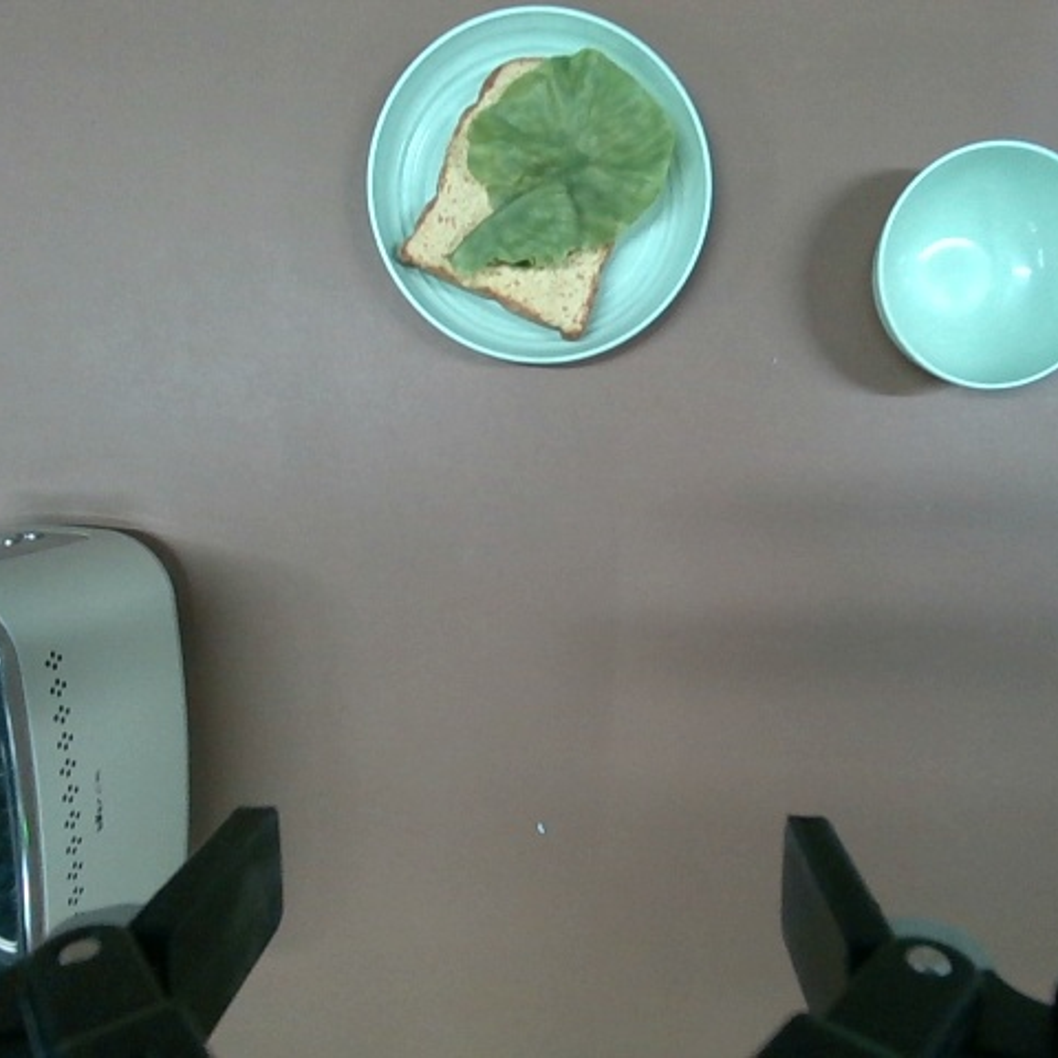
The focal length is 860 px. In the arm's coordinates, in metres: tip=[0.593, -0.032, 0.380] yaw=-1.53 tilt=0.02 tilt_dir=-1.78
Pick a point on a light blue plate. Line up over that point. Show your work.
Light blue plate: pixel (655, 258)
Spot straight below the gripper: (558, 580)
Offset right in the picture ~ 0.062 m
Offset up in the picture ~ 0.195 m
Picture right, in the arm's axes = (cos(yaw), sin(yaw)) = (cos(-1.53), sin(-1.53)) = (0.041, -0.999)
Picture up, in the arm's axes = (-sin(yaw), cos(yaw)) = (0.999, 0.041)
Move = offset right * picture right + offset up * picture up = 0.062 * (0.041, -0.999) + 0.195 * (0.999, 0.041) = (0.197, -0.054) m
Goal = tip + move = (0.593, -0.032) + (0.197, -0.054) = (0.790, -0.086) m
Distance to move = sqrt(0.197**2 + (-0.054)**2) = 0.204 m
Lined up already (within 0.02 m)? 0.204 >= 0.02, so no
